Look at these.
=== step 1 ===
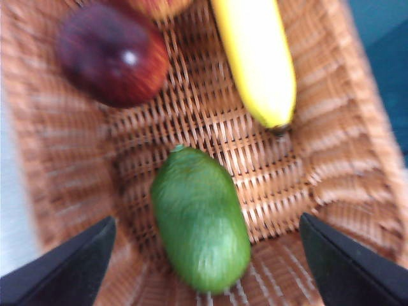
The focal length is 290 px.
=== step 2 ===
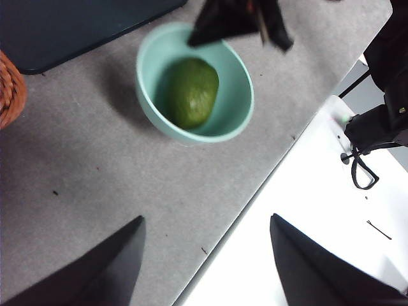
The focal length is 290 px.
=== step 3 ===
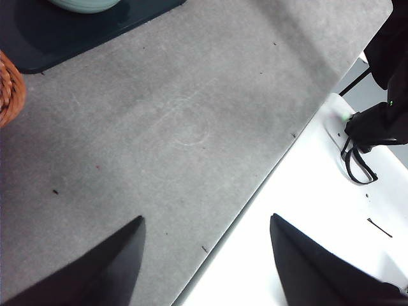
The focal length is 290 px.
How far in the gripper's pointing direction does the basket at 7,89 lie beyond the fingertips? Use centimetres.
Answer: 11.5
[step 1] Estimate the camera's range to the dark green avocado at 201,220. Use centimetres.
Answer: 15.6
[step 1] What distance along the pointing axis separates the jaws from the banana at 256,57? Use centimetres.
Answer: 8.8
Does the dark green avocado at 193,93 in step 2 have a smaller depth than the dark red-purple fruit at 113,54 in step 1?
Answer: no
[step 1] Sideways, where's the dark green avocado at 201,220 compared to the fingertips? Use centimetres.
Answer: 0.5 to the left
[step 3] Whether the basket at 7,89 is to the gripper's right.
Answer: no
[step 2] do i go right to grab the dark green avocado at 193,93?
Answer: no
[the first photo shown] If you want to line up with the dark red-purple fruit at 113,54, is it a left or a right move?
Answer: left
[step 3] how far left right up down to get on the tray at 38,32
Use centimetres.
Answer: 17.7 to the left / 8.3 up
